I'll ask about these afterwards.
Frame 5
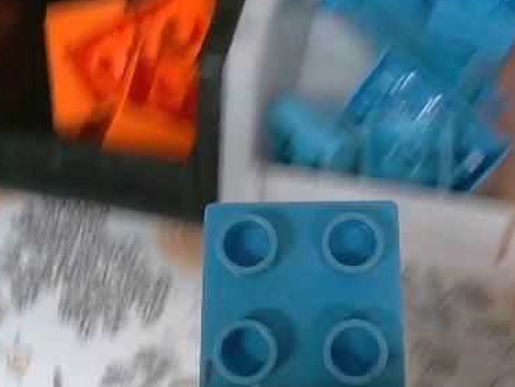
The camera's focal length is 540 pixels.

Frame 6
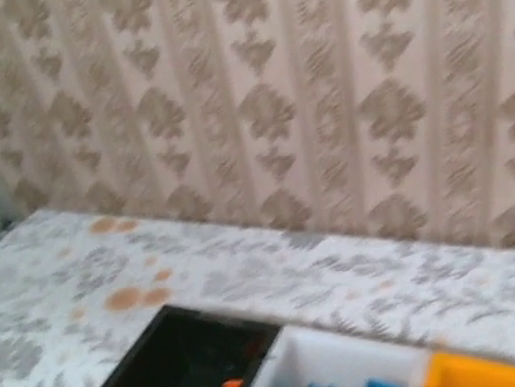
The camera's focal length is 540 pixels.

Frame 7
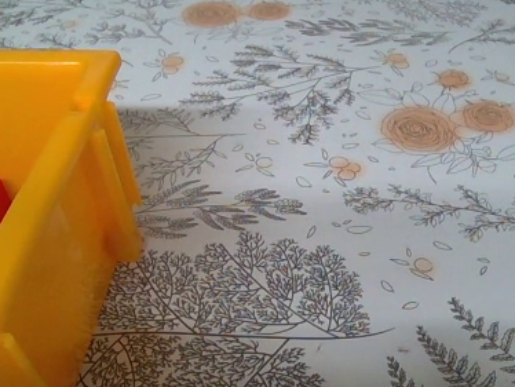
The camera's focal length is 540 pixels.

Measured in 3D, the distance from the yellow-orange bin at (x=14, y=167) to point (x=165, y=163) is 7.0 cm.
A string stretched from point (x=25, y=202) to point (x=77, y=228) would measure 3.3 cm.
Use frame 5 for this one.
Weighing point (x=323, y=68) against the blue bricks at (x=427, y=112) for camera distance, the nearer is the blue bricks at (x=427, y=112).
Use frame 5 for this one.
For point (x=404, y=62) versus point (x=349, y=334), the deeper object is point (x=404, y=62).
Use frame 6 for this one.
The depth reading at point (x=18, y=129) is 78.5 cm.
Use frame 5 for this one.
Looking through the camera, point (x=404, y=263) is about 22.4 cm away.
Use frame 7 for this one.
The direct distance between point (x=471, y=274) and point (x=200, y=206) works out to 12.2 cm.
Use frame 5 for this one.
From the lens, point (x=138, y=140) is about 21.7 cm away.
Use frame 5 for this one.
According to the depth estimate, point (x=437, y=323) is 21.2 cm from the camera.
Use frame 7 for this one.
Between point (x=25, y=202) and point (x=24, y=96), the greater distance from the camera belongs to point (x=24, y=96).
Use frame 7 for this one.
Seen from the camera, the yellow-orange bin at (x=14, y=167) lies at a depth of 23.1 cm.
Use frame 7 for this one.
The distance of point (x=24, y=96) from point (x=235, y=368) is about 12.7 cm.
